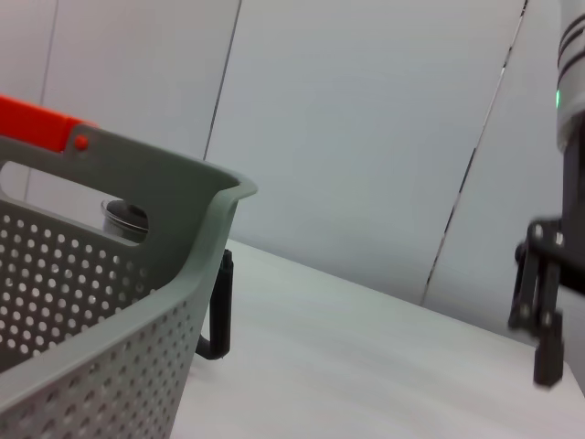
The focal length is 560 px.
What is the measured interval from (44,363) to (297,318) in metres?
0.51

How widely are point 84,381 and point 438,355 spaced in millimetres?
546

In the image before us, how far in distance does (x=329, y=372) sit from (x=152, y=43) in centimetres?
52.8

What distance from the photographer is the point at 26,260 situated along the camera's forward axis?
0.36 m

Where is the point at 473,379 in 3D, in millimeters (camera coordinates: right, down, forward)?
(206, 172, 619)

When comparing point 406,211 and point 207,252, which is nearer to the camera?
point 207,252

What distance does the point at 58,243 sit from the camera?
35.2cm

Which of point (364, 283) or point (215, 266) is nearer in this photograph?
point (215, 266)

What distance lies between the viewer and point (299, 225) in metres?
0.86

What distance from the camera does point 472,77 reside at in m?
0.77

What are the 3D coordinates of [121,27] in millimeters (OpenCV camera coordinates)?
(-216, -256, 735)

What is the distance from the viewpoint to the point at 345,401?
49.3cm

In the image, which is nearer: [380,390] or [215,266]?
[215,266]

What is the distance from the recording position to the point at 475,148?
78.8cm

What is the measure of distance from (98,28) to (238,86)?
0.726 feet

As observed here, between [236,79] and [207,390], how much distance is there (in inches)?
20.92

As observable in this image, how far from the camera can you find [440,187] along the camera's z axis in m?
0.81

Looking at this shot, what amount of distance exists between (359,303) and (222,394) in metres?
0.34

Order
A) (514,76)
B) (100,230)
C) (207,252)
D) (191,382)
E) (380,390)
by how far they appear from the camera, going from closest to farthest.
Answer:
(207,252) < (100,230) < (191,382) < (380,390) < (514,76)

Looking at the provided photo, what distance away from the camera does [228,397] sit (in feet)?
1.47

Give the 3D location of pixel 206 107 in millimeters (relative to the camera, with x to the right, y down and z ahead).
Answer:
(-123, -178, 855)

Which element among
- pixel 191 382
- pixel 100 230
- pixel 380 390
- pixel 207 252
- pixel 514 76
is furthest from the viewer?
pixel 514 76

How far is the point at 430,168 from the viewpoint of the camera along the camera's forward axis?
2.644 ft
